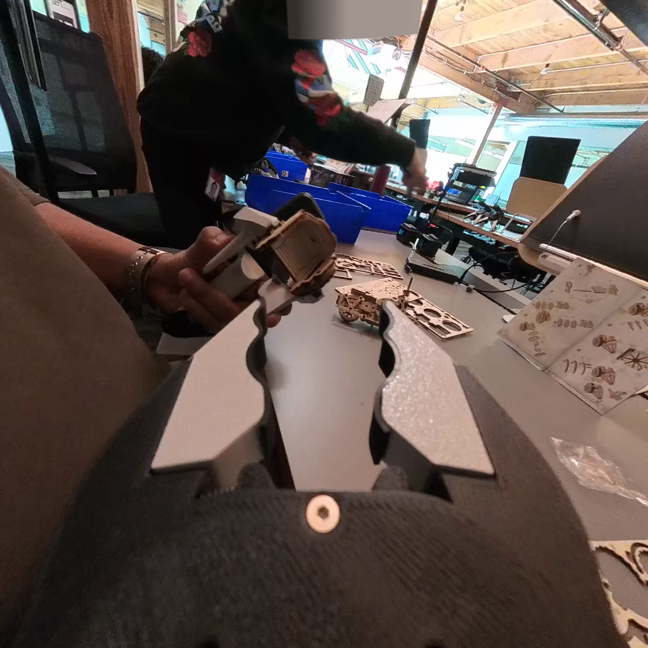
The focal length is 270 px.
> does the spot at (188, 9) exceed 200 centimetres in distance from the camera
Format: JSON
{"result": true}
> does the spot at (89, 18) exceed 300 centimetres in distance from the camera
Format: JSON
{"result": false}
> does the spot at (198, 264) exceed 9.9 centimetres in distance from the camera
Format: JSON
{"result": true}
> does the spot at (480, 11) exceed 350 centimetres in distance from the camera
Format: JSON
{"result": true}
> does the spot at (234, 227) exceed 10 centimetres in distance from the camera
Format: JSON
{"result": true}
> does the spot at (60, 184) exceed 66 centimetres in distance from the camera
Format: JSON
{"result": true}
